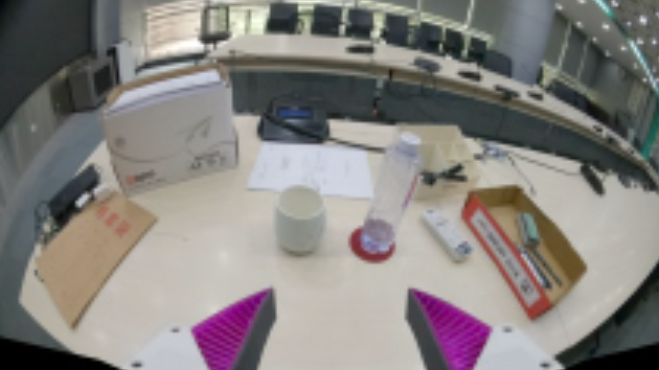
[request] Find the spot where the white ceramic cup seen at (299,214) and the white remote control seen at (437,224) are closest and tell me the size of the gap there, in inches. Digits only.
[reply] 9.2
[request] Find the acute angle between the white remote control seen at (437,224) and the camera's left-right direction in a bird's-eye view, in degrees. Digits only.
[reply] 65
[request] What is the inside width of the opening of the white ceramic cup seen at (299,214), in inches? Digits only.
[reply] 3.0
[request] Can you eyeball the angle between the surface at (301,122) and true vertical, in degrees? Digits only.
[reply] 80
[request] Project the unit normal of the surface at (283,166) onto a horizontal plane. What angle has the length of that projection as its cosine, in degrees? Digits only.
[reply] 89
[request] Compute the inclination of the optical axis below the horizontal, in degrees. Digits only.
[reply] 39
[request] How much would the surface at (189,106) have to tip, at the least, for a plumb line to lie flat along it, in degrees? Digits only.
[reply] 1
